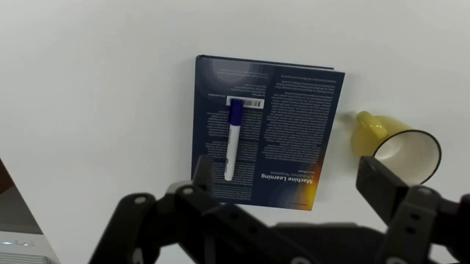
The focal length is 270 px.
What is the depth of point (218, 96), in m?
0.393
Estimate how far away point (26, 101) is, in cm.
44.2
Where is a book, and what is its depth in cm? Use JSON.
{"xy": [268, 135], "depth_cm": 41.4}
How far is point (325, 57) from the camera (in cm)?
40.6
